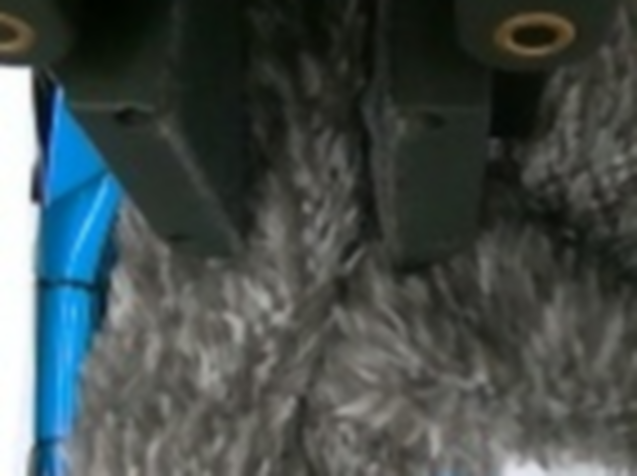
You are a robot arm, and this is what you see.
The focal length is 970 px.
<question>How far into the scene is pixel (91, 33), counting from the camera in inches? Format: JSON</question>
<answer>{"result_in": 3.0}</answer>
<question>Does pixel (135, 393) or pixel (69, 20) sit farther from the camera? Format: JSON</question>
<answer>{"result": "pixel (135, 393)"}</answer>
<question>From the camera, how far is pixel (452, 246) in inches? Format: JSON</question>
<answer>{"result_in": 3.7}</answer>
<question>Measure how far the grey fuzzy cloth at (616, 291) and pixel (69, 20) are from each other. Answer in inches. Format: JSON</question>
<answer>{"result_in": 2.3}</answer>
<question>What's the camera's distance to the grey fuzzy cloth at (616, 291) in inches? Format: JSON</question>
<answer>{"result_in": 3.8}</answer>
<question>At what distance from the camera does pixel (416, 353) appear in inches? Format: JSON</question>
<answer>{"result_in": 3.8}</answer>
